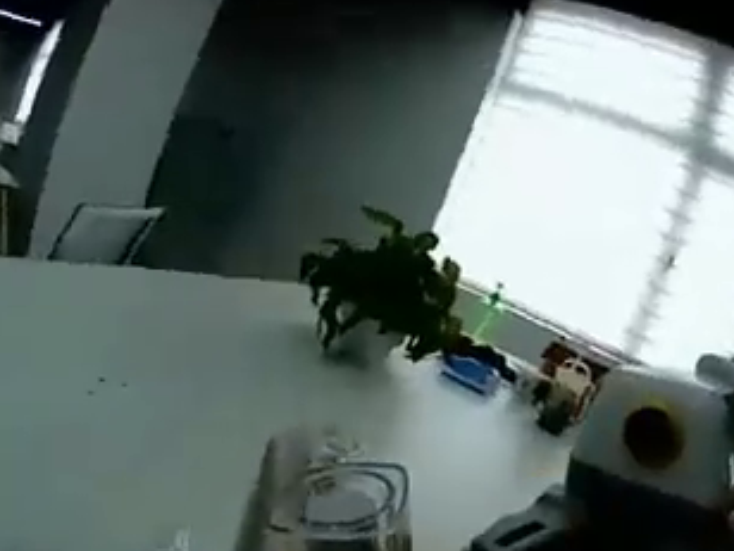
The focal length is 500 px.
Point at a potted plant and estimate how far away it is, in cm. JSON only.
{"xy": [380, 296], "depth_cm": 106.9}
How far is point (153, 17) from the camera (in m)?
2.352
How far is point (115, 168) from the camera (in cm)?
272.0
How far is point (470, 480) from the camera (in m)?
0.777
